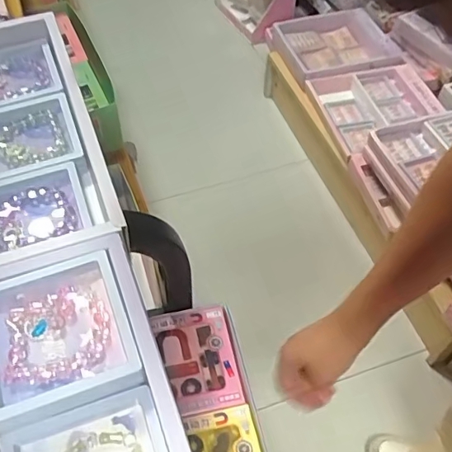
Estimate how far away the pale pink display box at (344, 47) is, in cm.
137.1
